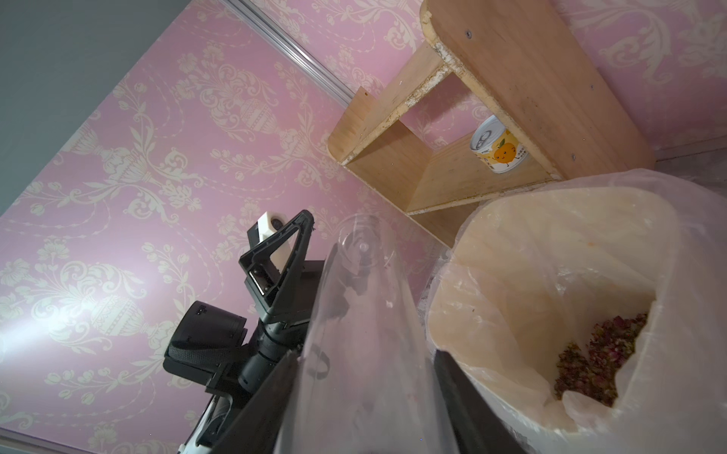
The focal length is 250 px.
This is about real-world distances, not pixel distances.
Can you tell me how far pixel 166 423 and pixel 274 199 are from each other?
1.852 feet

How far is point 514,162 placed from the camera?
1.369ft

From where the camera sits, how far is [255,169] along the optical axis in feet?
2.280

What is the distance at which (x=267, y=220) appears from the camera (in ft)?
0.978

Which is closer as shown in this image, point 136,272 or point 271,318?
point 271,318

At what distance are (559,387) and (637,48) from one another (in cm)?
48.3

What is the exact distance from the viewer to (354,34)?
60.0cm

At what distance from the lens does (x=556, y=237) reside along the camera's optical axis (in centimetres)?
33.8

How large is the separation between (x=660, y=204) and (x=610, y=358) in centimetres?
26.2

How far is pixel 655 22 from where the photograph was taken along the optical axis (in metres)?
0.341

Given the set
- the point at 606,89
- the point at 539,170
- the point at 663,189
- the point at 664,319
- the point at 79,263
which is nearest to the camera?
the point at 664,319

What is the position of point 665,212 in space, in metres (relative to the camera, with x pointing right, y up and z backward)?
(0.221, 0.007, -0.186)

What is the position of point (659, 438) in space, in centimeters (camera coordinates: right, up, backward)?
(17.7, -12.1, -15.2)

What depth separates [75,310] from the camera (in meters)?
0.556

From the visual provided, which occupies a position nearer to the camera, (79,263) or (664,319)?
(664,319)

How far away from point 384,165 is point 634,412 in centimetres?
58.2

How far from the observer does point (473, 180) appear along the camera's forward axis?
1.638 feet
